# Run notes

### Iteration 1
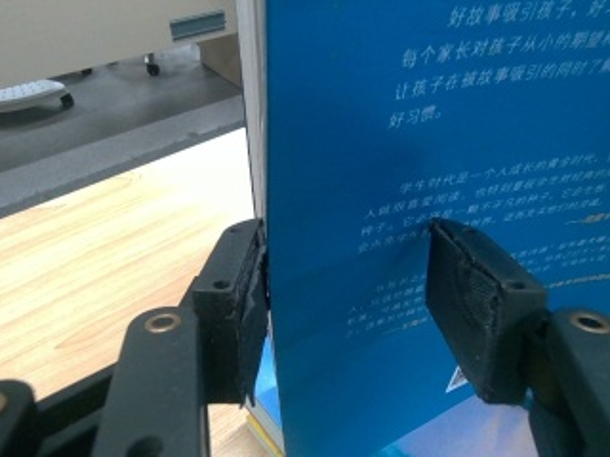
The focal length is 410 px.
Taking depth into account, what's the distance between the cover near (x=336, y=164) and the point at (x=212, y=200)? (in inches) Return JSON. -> {"answer_in": 14.4}
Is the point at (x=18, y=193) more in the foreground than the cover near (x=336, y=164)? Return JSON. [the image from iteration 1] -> {"answer": false}

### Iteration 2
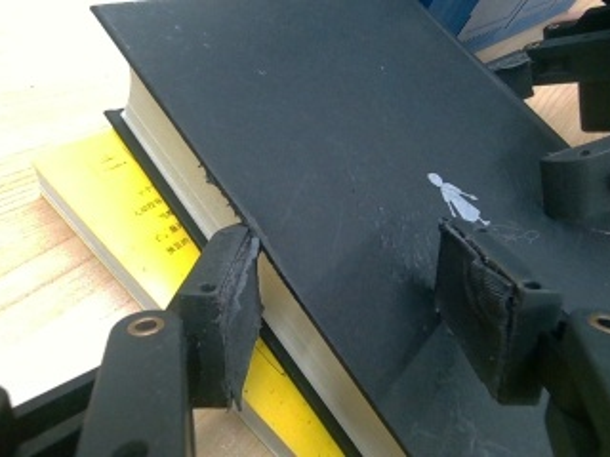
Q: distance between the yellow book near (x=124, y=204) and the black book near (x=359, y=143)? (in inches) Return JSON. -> {"answer_in": 3.0}
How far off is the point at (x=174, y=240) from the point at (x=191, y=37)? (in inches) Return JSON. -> {"answer_in": 2.3}
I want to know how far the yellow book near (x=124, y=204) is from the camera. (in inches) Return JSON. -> {"answer_in": 5.1}

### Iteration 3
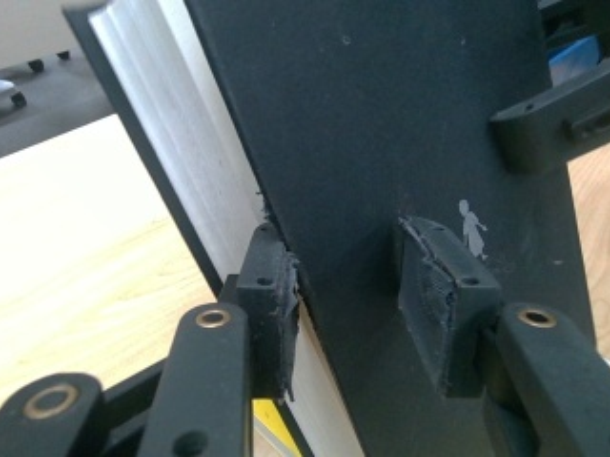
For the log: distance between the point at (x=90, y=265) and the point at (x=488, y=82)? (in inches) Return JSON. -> {"answer_in": 10.9}

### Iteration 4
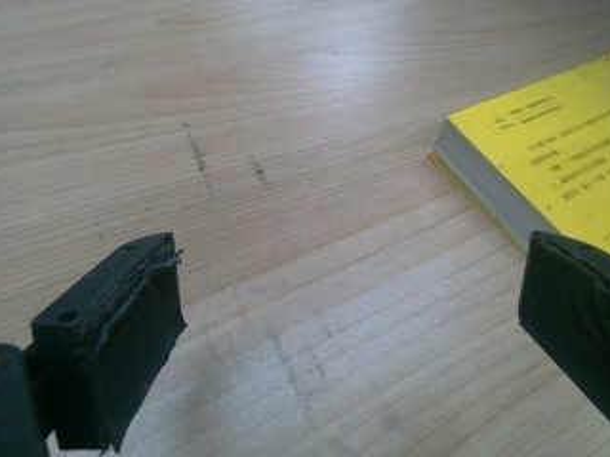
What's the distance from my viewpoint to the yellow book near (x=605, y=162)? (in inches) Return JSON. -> {"answer_in": 6.3}
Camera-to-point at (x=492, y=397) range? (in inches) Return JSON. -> {"answer_in": 5.0}
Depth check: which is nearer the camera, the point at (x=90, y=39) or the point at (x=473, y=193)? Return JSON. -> {"answer": "point at (x=473, y=193)"}
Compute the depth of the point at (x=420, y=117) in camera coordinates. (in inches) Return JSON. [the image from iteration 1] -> {"answer_in": 3.4}
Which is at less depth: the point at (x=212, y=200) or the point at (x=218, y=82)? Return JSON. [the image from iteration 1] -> {"answer": "point at (x=212, y=200)"}
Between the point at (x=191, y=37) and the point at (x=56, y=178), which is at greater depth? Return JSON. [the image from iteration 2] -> {"answer": "point at (x=56, y=178)"}
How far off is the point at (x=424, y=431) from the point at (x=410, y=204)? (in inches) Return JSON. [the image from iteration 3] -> {"answer_in": 2.2}
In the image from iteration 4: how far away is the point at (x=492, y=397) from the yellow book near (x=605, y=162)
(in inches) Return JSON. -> {"answer_in": 4.1}
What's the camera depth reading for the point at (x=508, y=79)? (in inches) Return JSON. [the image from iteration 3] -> {"answer_in": 5.7}
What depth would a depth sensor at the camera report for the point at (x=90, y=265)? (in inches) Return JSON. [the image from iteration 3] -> {"answer_in": 11.5}
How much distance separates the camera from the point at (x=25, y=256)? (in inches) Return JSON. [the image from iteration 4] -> {"answer_in": 5.5}
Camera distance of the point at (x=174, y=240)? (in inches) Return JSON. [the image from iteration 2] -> {"answer_in": 5.1}
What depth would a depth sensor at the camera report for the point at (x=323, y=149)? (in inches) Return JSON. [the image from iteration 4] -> {"answer_in": 7.0}
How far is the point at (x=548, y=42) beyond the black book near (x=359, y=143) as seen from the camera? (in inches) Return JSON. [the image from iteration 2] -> {"answer_in": 3.7}
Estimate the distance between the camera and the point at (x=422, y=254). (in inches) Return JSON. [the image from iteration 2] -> {"answer_in": 4.0}
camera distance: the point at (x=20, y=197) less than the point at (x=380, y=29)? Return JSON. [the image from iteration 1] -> {"answer": false}
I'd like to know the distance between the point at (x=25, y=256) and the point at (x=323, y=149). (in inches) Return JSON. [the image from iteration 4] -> {"answer_in": 4.6}
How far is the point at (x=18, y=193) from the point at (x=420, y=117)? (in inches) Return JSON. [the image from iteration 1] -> {"answer_in": 62.1}
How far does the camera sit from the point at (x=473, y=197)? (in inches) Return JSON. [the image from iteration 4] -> {"answer_in": 6.6}
